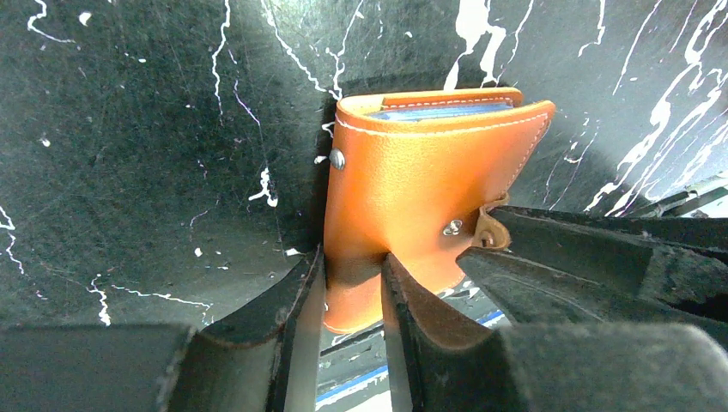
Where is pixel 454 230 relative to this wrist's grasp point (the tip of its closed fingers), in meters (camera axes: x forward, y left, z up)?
(0.000, -0.042, 0.009)

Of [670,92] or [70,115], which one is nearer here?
[70,115]

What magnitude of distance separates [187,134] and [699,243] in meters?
0.145

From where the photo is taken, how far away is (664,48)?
16.1cm

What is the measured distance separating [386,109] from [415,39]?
0.021m

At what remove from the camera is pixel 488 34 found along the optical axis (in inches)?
4.48

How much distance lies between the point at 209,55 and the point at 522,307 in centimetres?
11.5

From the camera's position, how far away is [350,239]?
0.420ft

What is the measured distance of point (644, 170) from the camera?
24.6 centimetres

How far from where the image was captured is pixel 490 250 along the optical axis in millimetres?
136

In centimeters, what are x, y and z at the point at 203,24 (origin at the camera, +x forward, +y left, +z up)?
(7.9, 3.3, 4.0)

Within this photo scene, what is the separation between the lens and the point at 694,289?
4.46 inches

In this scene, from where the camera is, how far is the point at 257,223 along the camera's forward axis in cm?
12.5

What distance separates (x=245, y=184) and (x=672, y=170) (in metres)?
0.312

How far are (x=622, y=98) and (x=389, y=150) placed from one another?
139 millimetres

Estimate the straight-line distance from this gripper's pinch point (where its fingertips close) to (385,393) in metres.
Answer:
0.233

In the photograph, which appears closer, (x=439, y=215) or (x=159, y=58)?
(x=159, y=58)

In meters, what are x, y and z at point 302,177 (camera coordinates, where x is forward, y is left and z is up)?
(0.120, 0.018, 0.010)

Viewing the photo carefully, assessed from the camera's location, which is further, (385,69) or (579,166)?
(579,166)

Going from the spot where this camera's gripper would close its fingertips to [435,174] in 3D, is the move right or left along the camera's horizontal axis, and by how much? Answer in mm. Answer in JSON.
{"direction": "right", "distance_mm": 27}

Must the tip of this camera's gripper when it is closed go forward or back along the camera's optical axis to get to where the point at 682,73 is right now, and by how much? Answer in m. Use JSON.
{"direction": "forward", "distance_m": 0.033}

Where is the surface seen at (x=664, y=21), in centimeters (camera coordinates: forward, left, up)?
(14.8, -12.4, 7.6)

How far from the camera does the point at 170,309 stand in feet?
0.442

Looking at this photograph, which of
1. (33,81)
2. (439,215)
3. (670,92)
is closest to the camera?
(33,81)

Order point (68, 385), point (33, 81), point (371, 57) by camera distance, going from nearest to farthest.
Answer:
point (68, 385) < point (33, 81) < point (371, 57)

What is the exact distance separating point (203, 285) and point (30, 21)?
0.091 m

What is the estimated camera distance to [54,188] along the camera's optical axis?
8.8 cm
